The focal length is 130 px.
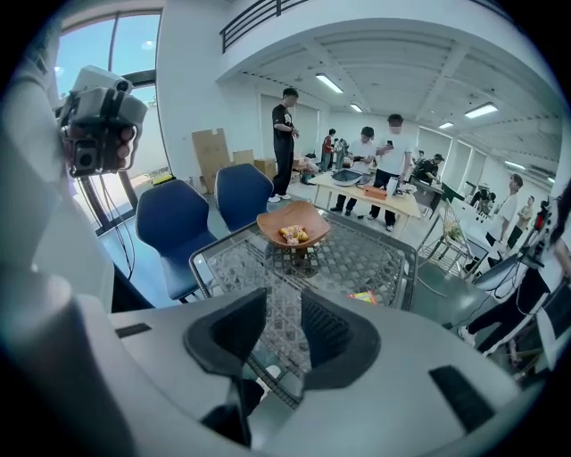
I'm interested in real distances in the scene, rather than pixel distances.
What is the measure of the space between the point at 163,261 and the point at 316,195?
1795mm

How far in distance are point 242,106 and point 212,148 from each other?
1366mm

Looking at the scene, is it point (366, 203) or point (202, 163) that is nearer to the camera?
point (202, 163)

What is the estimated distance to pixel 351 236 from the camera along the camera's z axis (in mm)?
520

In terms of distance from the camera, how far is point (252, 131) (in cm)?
309.7

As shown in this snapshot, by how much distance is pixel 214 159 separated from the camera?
8.194 feet

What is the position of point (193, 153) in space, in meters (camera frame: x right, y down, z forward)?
(-1.895, -1.516, 2.279)

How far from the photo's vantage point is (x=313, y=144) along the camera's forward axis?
5.298 m

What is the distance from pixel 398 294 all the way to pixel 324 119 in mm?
6805

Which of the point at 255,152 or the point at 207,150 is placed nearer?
the point at 207,150

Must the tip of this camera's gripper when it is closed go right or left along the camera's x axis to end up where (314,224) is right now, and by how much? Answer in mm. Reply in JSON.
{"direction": "right", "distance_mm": 119}

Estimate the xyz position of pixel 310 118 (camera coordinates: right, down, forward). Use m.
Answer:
(1.003, -4.260, 4.442)

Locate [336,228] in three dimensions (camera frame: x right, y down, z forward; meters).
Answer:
(0.228, 0.008, 0.566)

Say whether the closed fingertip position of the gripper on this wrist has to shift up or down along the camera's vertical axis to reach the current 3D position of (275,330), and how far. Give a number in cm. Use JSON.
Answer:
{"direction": "down", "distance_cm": 18.0}

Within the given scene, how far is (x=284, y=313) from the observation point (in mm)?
289

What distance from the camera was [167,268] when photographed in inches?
24.46

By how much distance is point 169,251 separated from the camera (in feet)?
2.299

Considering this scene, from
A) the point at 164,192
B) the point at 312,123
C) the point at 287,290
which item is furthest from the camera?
the point at 312,123

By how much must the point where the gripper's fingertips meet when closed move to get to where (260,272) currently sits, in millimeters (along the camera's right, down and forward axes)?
(-63, 86, 279)

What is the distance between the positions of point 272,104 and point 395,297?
468.7 cm

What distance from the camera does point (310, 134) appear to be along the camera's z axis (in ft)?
15.884

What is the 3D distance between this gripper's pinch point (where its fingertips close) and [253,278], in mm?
291

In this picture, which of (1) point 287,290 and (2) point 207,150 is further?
(2) point 207,150

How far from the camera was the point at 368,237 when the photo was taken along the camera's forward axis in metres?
0.505

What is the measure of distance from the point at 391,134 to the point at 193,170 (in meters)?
3.647

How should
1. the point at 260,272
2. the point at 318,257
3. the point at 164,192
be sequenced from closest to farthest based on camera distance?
1. the point at 260,272
2. the point at 318,257
3. the point at 164,192

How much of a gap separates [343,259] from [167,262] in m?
0.941
